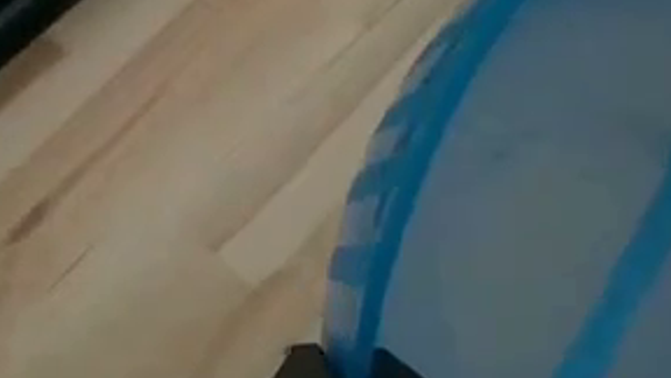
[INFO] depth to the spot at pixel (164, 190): 322mm
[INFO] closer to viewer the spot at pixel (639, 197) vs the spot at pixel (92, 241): The spot at pixel (639, 197)
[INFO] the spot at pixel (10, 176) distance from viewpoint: 322mm
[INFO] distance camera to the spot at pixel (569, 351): 145mm
